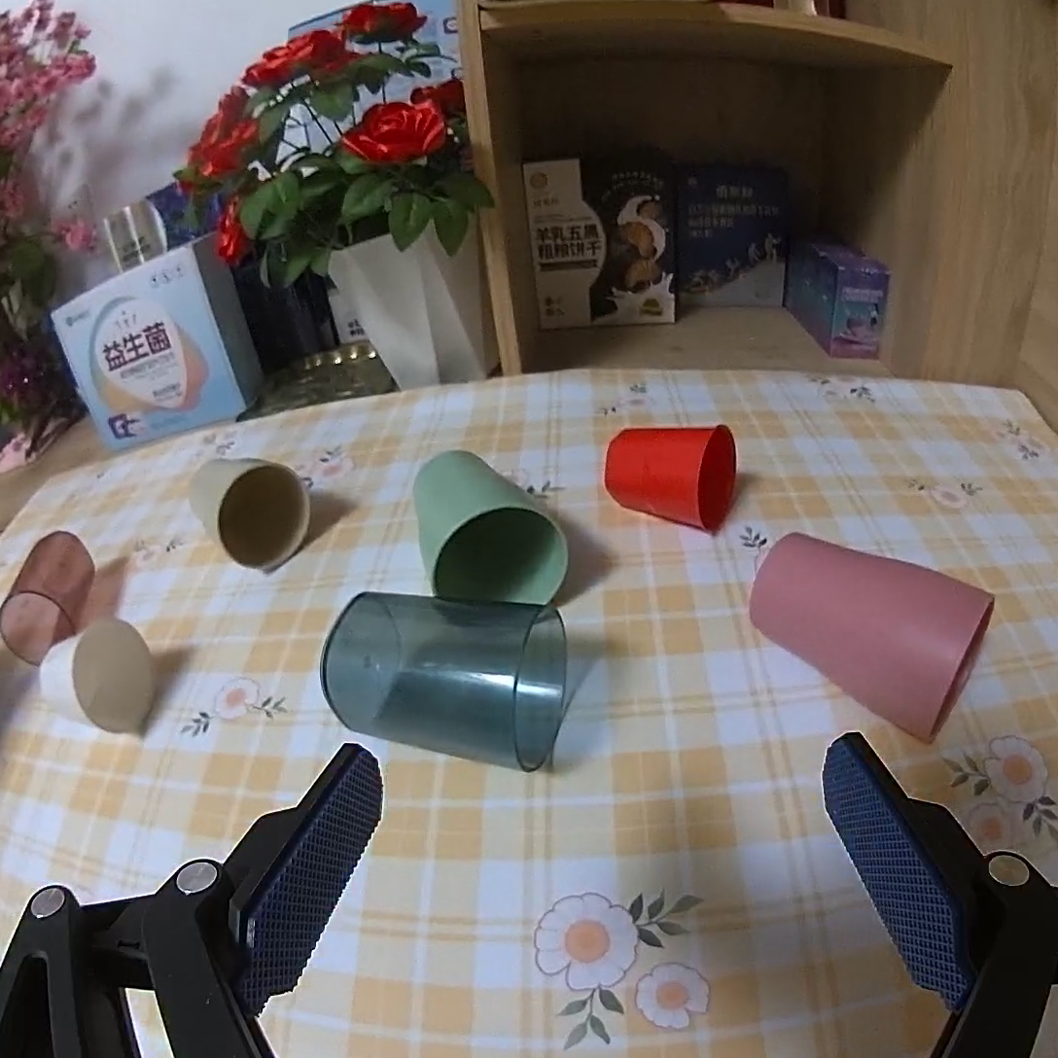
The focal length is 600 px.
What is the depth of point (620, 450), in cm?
35.6
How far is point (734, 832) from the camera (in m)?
0.227
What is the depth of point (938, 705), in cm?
20.7
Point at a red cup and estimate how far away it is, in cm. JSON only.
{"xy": [680, 475], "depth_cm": 32.9}
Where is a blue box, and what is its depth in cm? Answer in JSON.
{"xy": [733, 212], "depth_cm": 65.5}
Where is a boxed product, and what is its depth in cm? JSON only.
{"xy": [604, 225], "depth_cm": 61.1}
